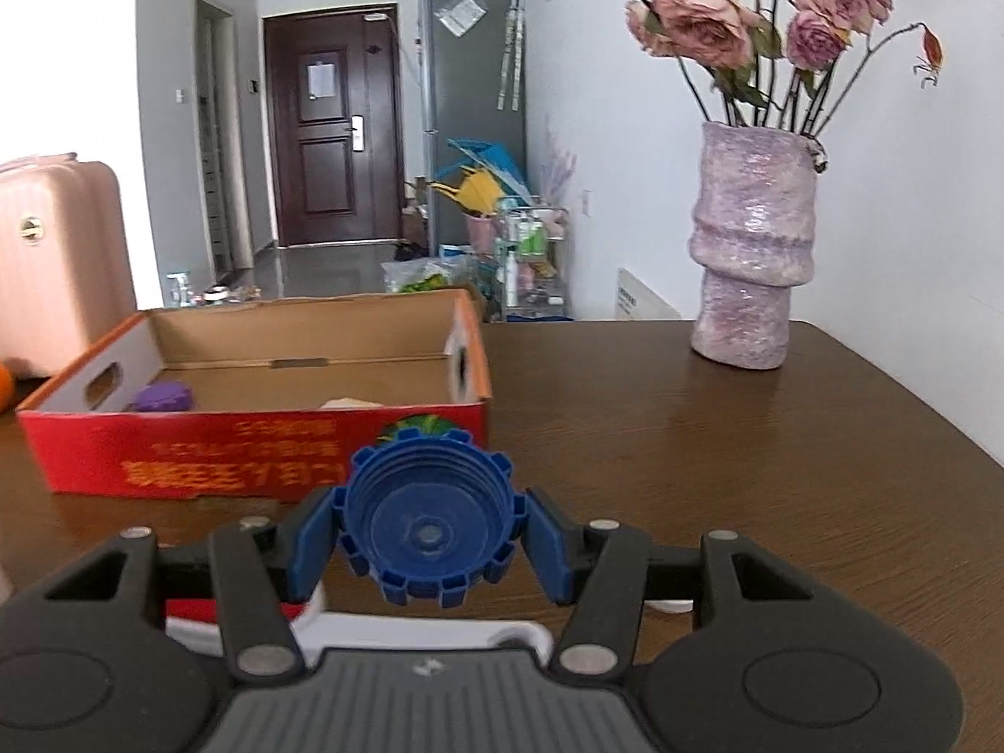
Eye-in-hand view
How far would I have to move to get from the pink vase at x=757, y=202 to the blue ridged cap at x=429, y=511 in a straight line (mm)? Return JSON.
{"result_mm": 448}
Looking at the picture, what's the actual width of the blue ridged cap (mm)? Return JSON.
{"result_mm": 44}
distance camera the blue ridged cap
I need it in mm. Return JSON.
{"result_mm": 140}
